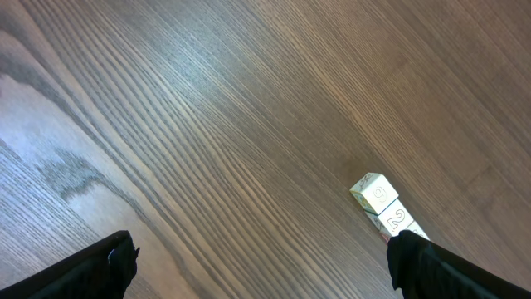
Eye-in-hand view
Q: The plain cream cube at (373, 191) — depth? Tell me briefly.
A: 26.9 centimeters, roughly.
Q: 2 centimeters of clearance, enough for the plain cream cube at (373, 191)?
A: no
